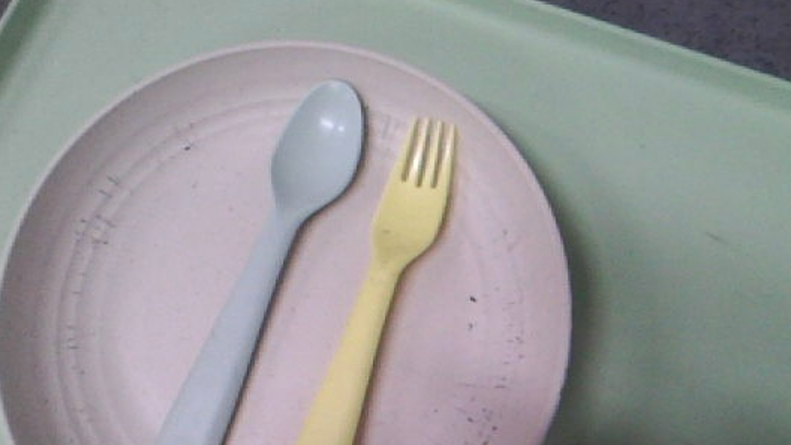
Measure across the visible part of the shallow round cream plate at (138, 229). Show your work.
Actual size: about 19.3 cm
Edge pixels: (16, 238), (552, 409)
Apparent size = sqrt((552 - 16)^2 + (409 - 238)^2) = 563 px
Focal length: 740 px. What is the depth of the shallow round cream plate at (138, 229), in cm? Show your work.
Depth = focal length * actual size / apparent size = 740 * 19.3 / 563 = 25.4 cm
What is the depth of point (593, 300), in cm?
27.1
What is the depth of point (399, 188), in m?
0.277
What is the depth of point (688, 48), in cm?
29.3
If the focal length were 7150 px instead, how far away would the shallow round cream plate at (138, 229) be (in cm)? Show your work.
Depth = focal length * actual size / apparent size = 7150 * 19.3 / 563 = 245.1 cm
